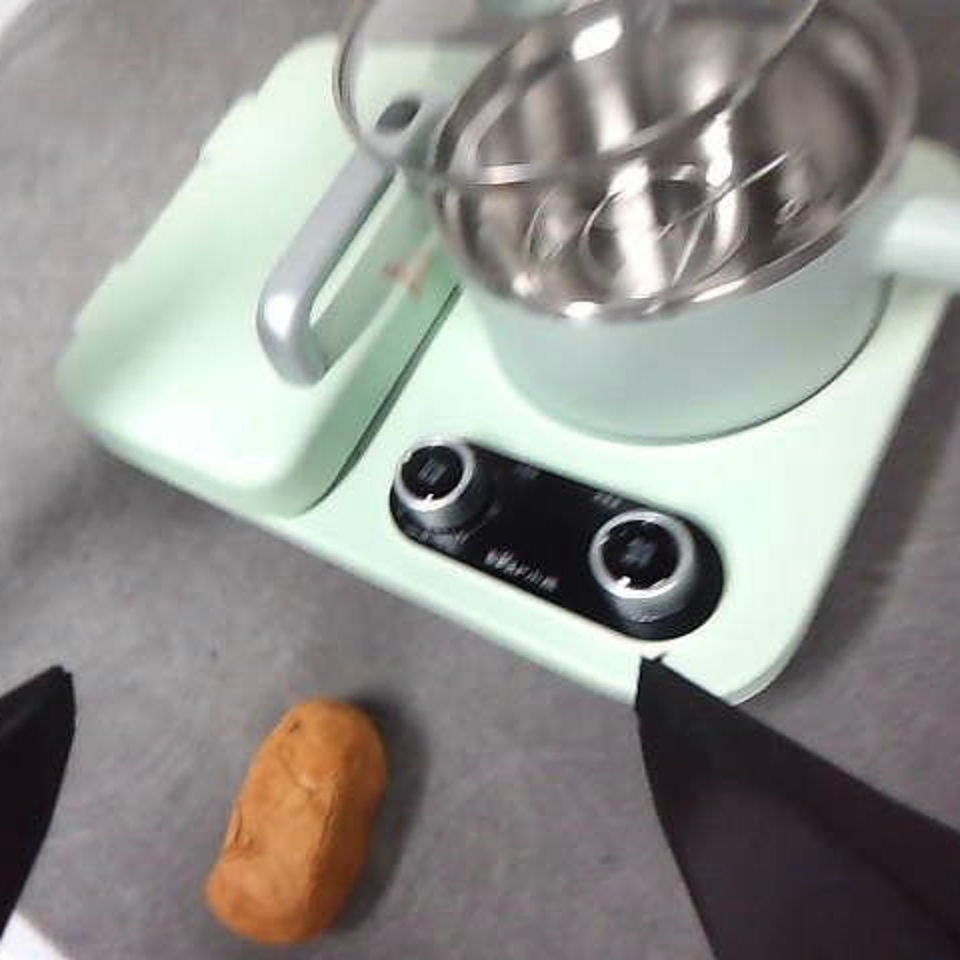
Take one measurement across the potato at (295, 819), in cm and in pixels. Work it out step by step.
Real size ≈ 5.4 cm
Opposite edges: (239, 799), (366, 845)
Size in the image = √((366 − 239)² + (845 − 799)²) = 135 px
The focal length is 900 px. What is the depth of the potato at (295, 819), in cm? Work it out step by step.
Depth = focal length × real size ÷ size in the image = 900 × 5.4 ÷ 135 = 36.0 cm
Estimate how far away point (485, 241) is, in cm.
32.5
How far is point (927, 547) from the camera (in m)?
0.343
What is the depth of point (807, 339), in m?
0.300
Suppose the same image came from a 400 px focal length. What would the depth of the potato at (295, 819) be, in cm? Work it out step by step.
Depth = focal length × real size ÷ size in the image = 400 × 5.4 ÷ 135 = 16.0 cm
